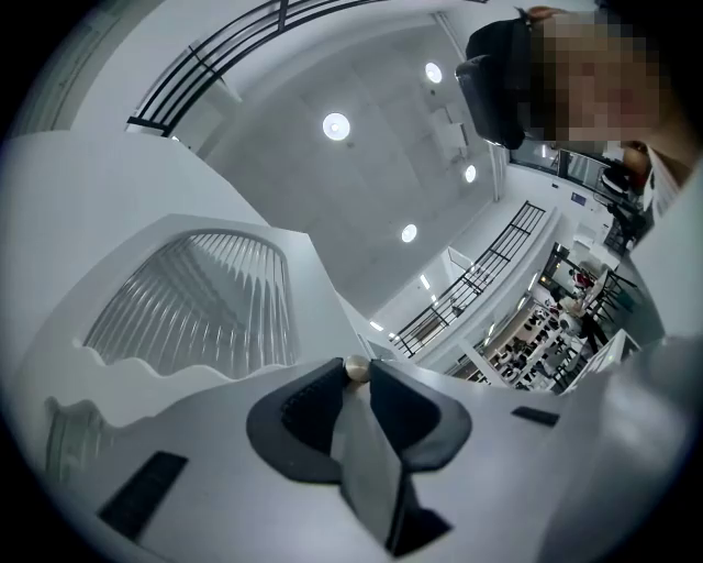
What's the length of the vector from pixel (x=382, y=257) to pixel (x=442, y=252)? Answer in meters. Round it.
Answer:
2.49m
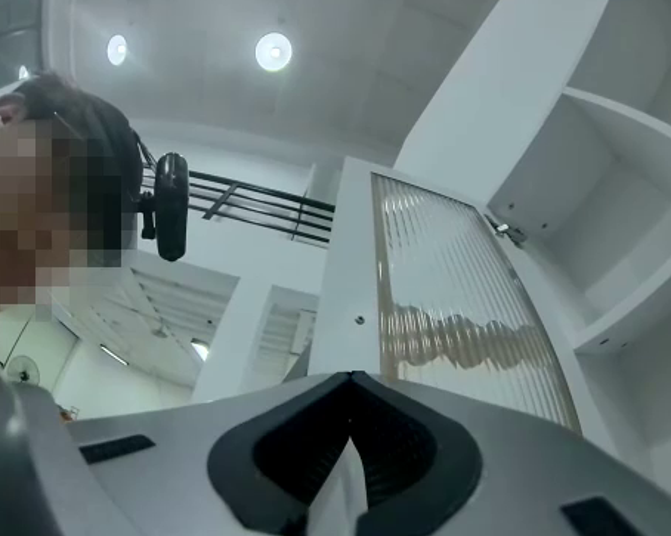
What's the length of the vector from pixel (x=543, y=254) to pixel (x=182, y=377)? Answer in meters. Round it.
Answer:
5.39m
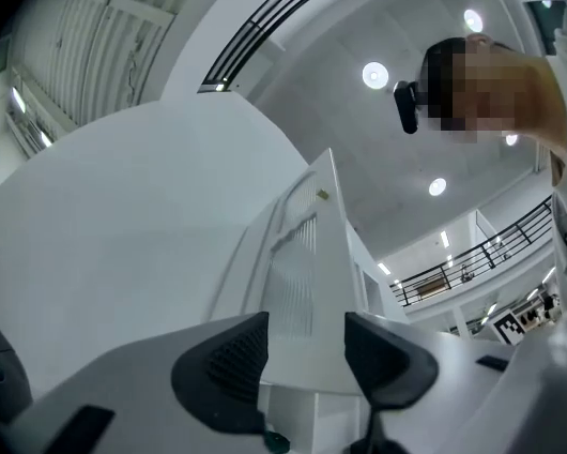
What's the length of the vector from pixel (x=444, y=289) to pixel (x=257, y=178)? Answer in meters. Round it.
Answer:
5.59m
